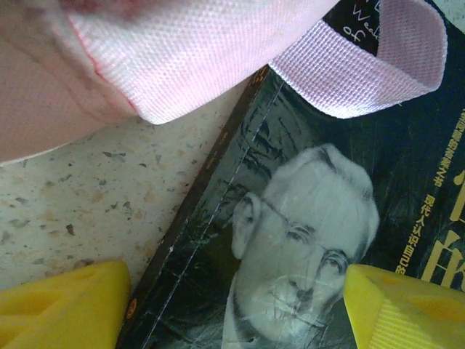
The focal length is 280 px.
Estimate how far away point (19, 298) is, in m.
0.07
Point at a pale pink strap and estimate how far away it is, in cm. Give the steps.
Location: (347, 83)
Opposite edges: (290, 85), (445, 34)
Size in the image = sqrt((445 - 290)^2 + (85 - 34)^2) = 163 px
Real size: about 5.4 cm
Depth = focal length * real size / size in the image = 280 * 5.4 / 163 = 9.3 cm
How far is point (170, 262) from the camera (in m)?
0.09
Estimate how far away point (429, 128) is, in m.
0.12
